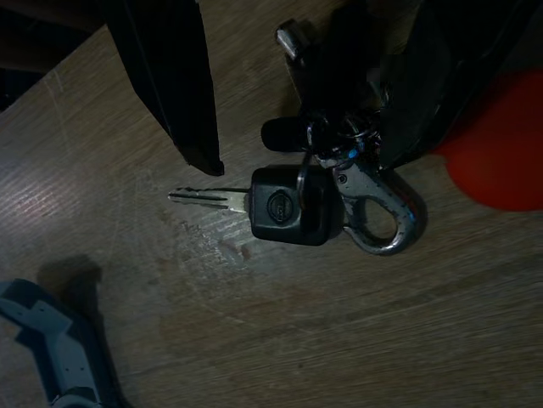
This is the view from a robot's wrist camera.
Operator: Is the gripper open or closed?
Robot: The gripper is open.
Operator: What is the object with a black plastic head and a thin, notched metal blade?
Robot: It is a key.
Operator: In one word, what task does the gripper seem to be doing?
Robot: Grasping
Operator: At what distance from the camera does point (405,314) appear, in millimetres? Tell me briefly.
Robot: 128 millimeters from the camera.
